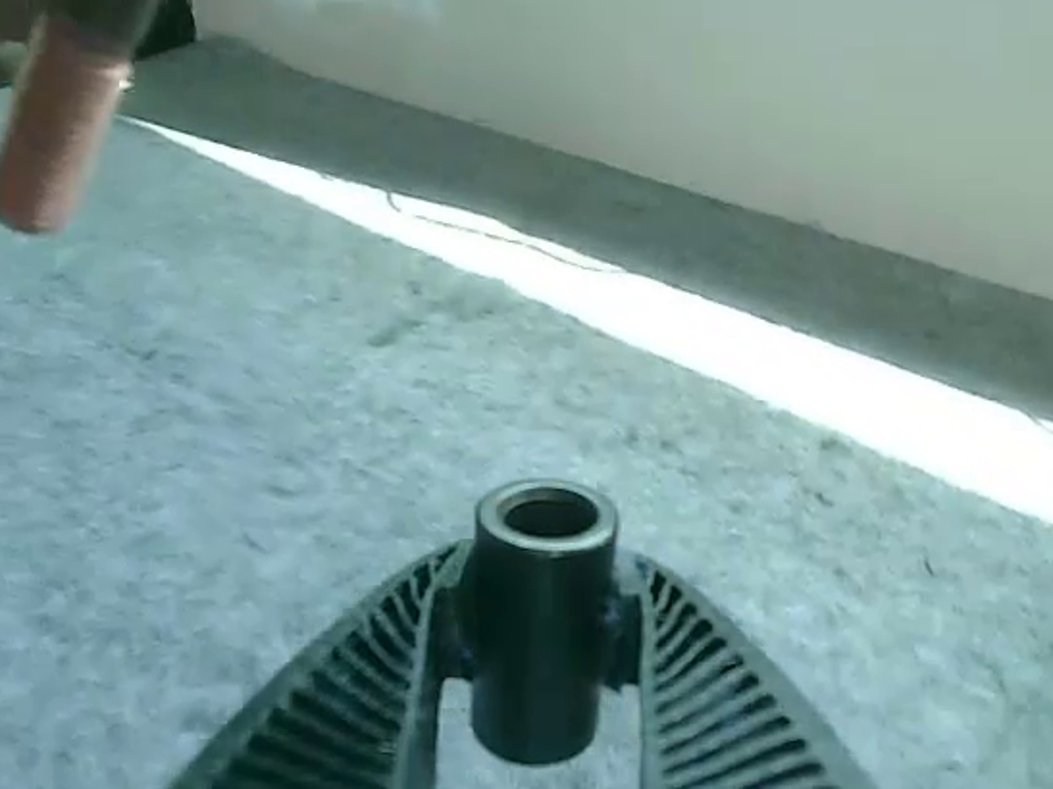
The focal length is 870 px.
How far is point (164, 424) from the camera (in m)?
0.330
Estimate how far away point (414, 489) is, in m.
0.306
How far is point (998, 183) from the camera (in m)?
0.428
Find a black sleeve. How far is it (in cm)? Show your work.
Pixel: (541, 593)
Edges: (539, 480), (539, 763)
Span in the image = 763 - 480 = 283 px
Physical span ≈ 3.8 cm
Distance = focal length · physical span / span in the image = 870 · 3.8 / 283 = 11.7 cm
